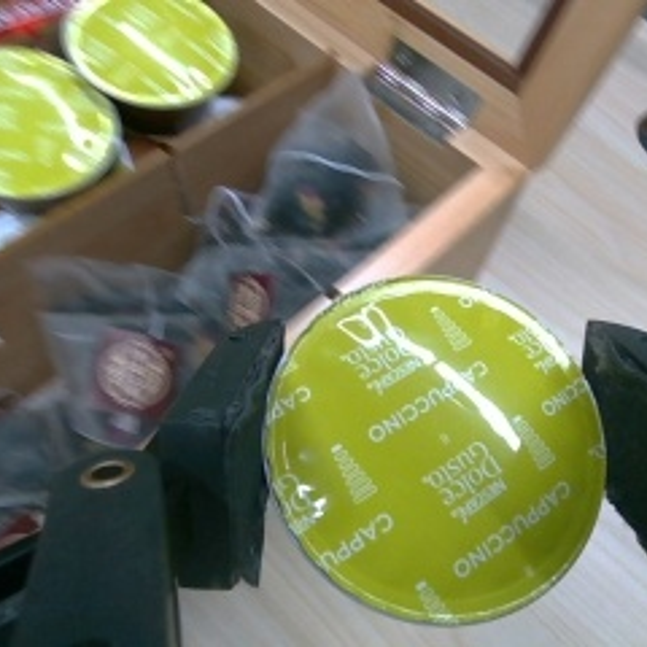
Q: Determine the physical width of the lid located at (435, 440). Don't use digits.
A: Four centimetres
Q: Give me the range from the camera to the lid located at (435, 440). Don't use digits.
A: Seven centimetres
